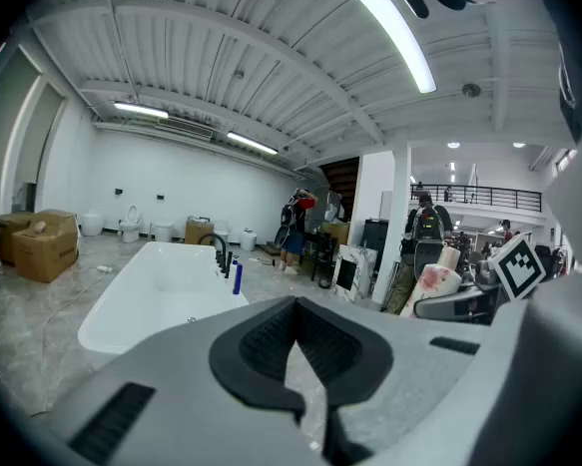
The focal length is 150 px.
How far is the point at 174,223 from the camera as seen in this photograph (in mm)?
3200

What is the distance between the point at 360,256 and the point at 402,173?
1.462 meters

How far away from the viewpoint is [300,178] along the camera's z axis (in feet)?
15.779

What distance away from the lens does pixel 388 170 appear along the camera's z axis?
346.4cm

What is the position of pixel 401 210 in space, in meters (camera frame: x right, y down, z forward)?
(1.640, -0.327, 1.901)

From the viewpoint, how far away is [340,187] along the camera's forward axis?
4196 millimetres

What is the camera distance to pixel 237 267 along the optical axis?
766 mm

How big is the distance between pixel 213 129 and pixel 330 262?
3.529 metres

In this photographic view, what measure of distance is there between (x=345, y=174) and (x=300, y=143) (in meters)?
1.517

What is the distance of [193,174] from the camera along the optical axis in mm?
3254

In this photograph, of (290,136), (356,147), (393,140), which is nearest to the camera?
(393,140)

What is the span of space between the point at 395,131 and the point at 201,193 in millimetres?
4431

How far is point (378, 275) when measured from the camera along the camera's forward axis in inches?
81.97

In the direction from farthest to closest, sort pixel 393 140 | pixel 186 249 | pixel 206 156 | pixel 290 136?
pixel 206 156 > pixel 290 136 > pixel 393 140 > pixel 186 249

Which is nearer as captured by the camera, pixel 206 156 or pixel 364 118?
pixel 364 118

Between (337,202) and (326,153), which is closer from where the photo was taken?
(326,153)

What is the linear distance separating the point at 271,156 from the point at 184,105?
106.92 inches

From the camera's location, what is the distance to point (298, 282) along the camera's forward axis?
8.026 feet

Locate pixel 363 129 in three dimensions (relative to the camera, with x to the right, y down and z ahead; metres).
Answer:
(1.289, -1.840, 2.160)

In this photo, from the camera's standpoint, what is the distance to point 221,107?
2.011 metres

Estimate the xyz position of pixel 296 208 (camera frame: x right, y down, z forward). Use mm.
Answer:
(103, -435, 2579)

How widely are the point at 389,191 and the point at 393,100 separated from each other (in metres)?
2.361

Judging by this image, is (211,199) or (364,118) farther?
(211,199)
